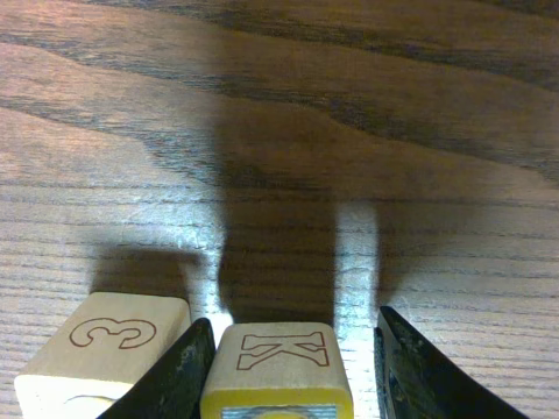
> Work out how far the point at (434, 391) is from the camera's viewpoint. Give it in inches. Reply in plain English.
About 2.3 in from the camera.
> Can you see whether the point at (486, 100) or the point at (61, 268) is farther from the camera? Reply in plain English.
That's the point at (61, 268).
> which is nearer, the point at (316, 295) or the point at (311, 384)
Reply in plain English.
That's the point at (311, 384).
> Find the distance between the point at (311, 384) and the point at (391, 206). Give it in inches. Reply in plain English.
My estimate is 1.7 in.
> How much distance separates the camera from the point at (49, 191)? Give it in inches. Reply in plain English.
Estimated at 3.8 in.
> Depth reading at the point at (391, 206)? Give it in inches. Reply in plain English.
It's about 3.6 in away.
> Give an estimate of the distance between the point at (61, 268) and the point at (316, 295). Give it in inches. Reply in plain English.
Best guess: 2.8 in.
